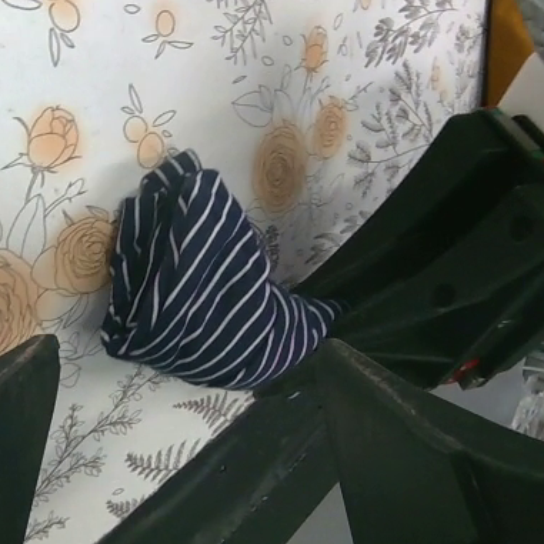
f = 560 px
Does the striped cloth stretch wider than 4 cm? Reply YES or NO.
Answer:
YES
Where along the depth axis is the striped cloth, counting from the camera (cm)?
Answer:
approx. 17.5 cm
